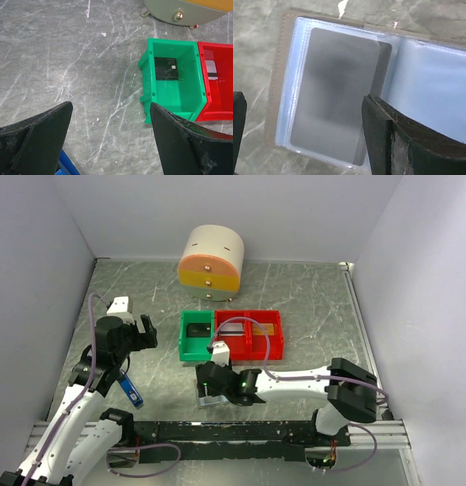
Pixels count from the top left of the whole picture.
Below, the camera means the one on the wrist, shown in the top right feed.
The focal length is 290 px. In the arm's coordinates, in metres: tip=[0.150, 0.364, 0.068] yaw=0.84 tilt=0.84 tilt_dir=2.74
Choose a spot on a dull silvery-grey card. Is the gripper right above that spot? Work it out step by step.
Dull silvery-grey card: at (334, 96)
Spot straight below the gripper: (336, 82)
Gap right in the image ≈ -0.001 m
Gap up in the image ≈ -0.011 m
Image right, in the arm's axes = (cos(yaw), sin(yaw)) = (cos(0.84), sin(0.84)) = (0.667, 0.745)
Image up, in the arm's axes = (-sin(yaw), cos(yaw)) = (-0.745, 0.667)
Move = gap right * image right + gap up * image up = -0.001 * (0.667, 0.745) + (-0.011) * (-0.745, 0.667) = (0.008, -0.008) m
Target = tip + move = (0.150, 0.364) + (0.008, -0.008) = (0.158, 0.356) m
Distance to move = sqrt(0.008^2 + (-0.008)^2) = 0.011 m
Lined up (within 0.02 m)? 0.011 < 0.02, so yes
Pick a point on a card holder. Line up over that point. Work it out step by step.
Card holder: at (454, 93)
Spot straight below the gripper: (336, 82)
Gap right in the image ≈ 0.076 m
Gap up in the image ≈ -0.003 m
Image right, in the arm's axes = (cos(yaw), sin(yaw)) = (cos(0.84), sin(0.84)) = (0.667, 0.745)
Image up, in the arm's axes = (-sin(yaw), cos(yaw)) = (-0.745, 0.667)
Move = gap right * image right + gap up * image up = 0.076 * (0.667, 0.745) + (-0.003) * (-0.745, 0.667) = (0.053, 0.055) m
Target = tip + move = (0.150, 0.364) + (0.053, 0.055) = (0.203, 0.419) m
Distance to move = sqrt(0.053^2 + 0.055^2) = 0.076 m
Lined up to begin with (within 0.02 m)? 0.076 >= 0.02, so no
